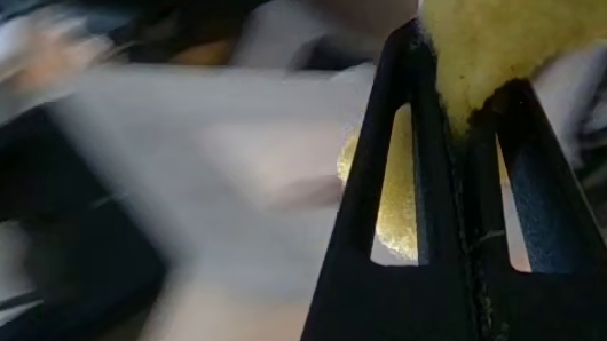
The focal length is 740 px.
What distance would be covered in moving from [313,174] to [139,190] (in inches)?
5.90

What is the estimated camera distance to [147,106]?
11.91 inches

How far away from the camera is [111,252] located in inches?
9.59

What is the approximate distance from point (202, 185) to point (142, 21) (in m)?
0.35

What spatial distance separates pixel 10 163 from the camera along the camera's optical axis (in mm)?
277

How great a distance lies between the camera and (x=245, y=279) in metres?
0.24

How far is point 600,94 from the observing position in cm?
102.2

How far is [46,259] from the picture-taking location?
25.8 cm

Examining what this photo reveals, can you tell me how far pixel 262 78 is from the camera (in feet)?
1.25

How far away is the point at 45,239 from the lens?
0.26 m

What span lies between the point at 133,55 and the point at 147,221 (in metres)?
0.38

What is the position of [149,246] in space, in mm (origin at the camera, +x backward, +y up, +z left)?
(-242, -23, 48)

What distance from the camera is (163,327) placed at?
24.8cm

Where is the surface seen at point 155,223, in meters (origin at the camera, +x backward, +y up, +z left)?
(-0.246, -0.016, 0.047)

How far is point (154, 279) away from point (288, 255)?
0.153 feet

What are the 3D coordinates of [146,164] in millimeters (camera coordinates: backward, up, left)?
(-270, 3, 55)

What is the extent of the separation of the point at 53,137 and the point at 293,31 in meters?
0.27

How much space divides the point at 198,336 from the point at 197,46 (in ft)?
1.25
